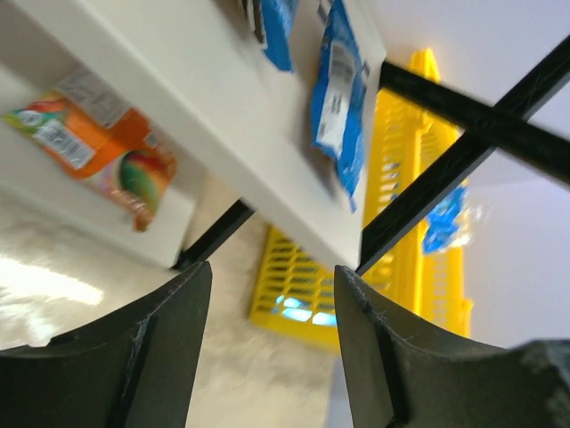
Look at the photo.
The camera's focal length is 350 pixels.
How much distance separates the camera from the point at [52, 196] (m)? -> About 0.273 m
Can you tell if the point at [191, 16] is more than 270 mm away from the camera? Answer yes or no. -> No
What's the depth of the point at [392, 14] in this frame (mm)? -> About 466 mm
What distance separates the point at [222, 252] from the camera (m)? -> About 0.458 m
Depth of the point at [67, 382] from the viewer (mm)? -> About 53 mm
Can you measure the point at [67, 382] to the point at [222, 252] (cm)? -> About 41.0 cm
